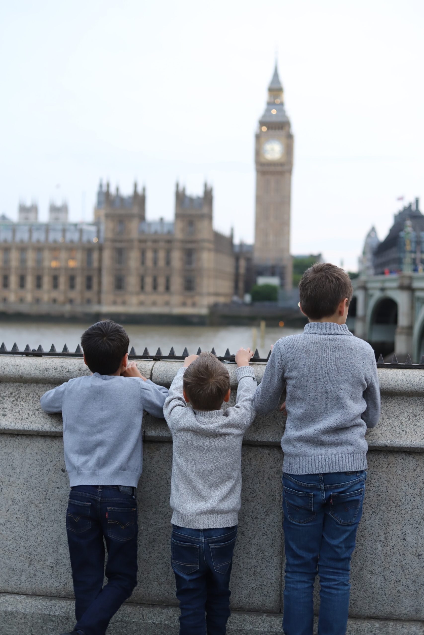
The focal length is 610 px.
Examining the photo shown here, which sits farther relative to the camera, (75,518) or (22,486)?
(22,486)

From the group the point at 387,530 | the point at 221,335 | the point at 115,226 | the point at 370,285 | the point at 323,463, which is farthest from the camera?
the point at 115,226

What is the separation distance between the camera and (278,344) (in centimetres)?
222

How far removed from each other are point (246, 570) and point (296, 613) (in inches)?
18.2

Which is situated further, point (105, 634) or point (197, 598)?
point (105, 634)

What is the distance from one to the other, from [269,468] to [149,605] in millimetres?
824

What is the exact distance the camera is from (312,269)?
2.31 m

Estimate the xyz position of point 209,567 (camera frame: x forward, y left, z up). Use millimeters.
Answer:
(2221, 9, -915)

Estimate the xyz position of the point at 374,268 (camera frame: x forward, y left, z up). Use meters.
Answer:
(74.56, -19.87, 6.01)

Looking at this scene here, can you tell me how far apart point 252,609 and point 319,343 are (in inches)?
50.3

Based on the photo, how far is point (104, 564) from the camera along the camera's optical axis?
2.66 m

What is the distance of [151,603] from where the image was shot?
8.87 ft

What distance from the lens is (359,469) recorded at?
7.18ft

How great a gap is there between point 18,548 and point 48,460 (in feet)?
1.39

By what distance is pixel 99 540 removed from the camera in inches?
92.3

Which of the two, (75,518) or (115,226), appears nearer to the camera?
(75,518)

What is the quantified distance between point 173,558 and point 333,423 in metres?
0.77

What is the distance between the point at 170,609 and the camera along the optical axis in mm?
2670

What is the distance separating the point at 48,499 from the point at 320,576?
1226 mm

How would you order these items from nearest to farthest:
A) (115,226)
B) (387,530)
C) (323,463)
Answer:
(323,463)
(387,530)
(115,226)

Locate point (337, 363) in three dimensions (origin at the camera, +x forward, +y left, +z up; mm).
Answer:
(2203, -453, -167)

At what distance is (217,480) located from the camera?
2.23 metres

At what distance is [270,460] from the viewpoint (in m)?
2.61
